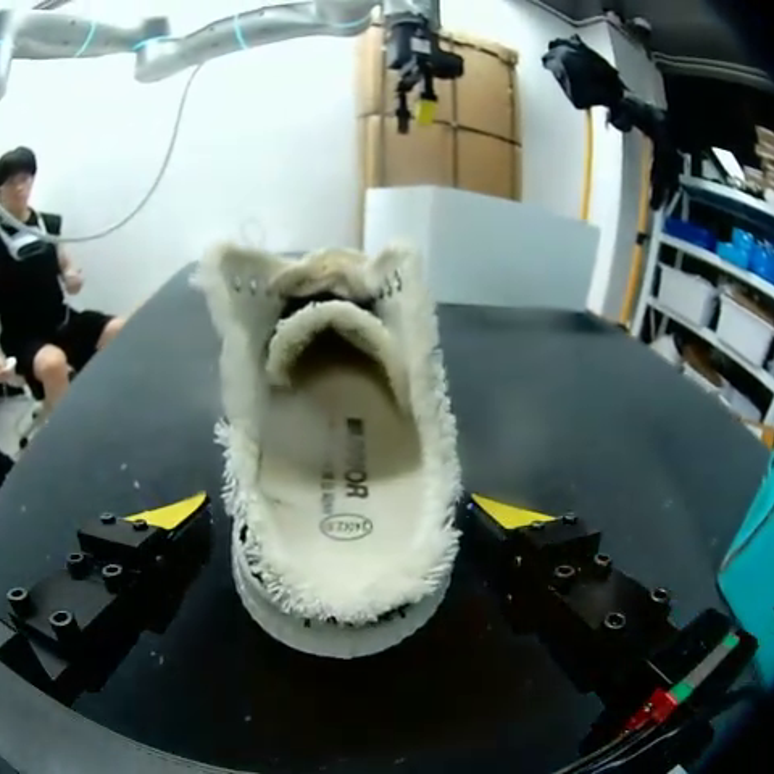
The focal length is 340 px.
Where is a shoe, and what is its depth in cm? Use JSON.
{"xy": [334, 468], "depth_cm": 12.7}
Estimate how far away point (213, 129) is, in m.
1.14
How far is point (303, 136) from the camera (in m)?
1.22
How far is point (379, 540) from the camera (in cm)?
9.6
